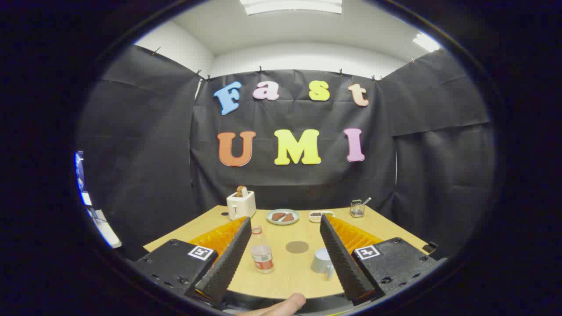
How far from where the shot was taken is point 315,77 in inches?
43.24

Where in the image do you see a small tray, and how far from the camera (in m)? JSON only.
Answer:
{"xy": [317, 214], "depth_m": 0.831}

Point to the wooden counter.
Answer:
[281,274]

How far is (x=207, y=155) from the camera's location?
41.92 inches

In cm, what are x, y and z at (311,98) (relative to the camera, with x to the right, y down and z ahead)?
(22.1, -59.7, 109.0)

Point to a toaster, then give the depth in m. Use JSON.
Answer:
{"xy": [241, 205], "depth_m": 0.733}

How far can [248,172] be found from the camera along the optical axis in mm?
1064

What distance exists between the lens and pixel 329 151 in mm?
1050

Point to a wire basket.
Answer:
[357,209]

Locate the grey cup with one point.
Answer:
(323, 262)

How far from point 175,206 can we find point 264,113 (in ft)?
3.813

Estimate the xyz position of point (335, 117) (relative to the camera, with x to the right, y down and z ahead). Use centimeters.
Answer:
(41.2, -39.3, 106.8)

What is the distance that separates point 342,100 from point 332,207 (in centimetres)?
103.8

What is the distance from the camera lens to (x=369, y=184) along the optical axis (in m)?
1.004

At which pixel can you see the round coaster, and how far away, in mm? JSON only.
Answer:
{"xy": [297, 247], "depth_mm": 481}

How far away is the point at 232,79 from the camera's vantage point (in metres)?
1.122

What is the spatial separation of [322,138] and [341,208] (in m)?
0.666

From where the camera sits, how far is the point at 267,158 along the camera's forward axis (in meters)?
1.071

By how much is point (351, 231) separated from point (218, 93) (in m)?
1.474

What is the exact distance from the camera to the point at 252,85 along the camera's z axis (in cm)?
111.7
